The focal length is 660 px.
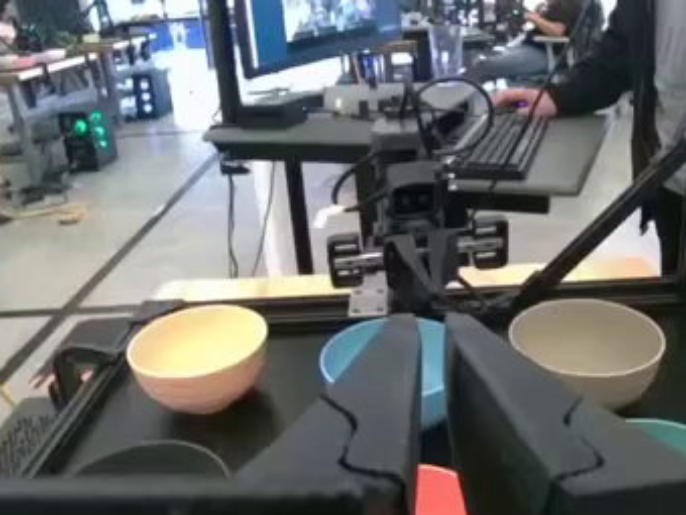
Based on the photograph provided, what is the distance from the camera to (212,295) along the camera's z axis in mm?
993

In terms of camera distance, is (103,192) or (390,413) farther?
(103,192)

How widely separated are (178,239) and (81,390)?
3076 millimetres

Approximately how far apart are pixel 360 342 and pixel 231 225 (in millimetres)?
3005

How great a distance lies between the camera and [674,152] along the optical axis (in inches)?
29.93

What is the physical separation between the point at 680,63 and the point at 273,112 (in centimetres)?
80.9

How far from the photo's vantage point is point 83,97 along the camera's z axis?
563.3 centimetres

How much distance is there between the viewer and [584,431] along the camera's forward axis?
2.59 inches

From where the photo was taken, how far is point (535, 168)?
1214mm

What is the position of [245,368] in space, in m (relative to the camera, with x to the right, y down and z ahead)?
(-0.102, 0.116, 0.695)

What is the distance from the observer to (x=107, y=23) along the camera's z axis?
5.644 meters

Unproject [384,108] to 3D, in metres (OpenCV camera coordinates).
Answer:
(0.091, -0.322, 1.398)

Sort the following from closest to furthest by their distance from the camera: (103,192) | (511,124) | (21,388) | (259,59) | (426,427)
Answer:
(426,427), (259,59), (511,124), (21,388), (103,192)

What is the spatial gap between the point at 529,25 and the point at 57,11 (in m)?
3.802

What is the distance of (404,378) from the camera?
0.081 meters

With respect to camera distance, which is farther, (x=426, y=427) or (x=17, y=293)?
(x=17, y=293)

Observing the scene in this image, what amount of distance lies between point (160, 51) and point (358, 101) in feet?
17.665

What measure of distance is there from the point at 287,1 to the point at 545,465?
1397mm

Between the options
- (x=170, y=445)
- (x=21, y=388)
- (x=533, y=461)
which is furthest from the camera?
(x=21, y=388)

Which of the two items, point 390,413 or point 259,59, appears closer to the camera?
point 390,413

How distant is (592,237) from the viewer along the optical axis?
2.668 feet

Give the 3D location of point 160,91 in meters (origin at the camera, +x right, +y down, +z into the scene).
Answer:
(-1.760, -1.605, 6.349)

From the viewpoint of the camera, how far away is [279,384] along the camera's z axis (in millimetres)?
760
